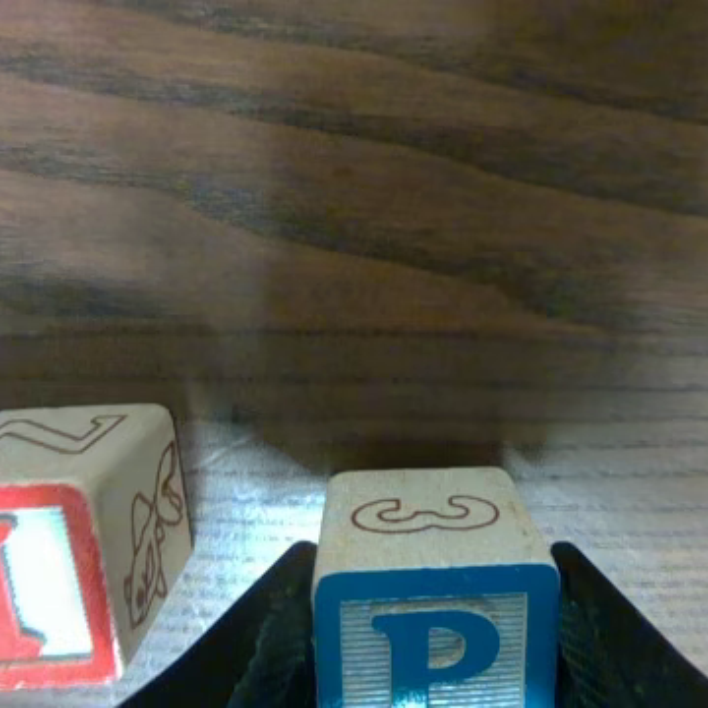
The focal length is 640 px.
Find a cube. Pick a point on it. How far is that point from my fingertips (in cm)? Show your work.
Where the fingertips would meet: pixel (419, 580), depth ~ 9.5 cm
Cube: pixel (435, 587), depth ~ 7.4 cm
Forward = object depth - fingertip depth = 7.4 - 9.5 = -2.1 cm
Right of the fingertips ~ 0.2 cm
Down from the fingertips ~ -0.7 cm
Straight-line distance = sqrt(forward**2 + right**2 + down**2) = sqrt((-2.1)**2 + 0.2**2 + (-0.7)**2) = 2.2 cm
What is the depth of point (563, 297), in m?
0.105
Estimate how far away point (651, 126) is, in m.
0.099
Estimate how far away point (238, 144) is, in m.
0.097
